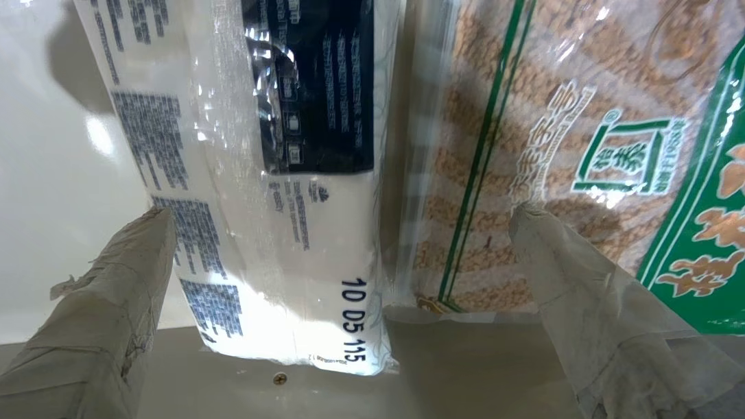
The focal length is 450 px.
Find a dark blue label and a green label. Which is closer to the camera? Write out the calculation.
Dark blue label: at (309, 35), depth ≈ 11.8 cm
Green label: at (695, 256), depth ≈ 16.7 cm
Comparison: 11.8 < 16.7
Closer to the camera: dark blue label
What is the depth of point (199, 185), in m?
0.15
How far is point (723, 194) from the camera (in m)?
0.15
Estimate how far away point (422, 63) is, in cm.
15.0
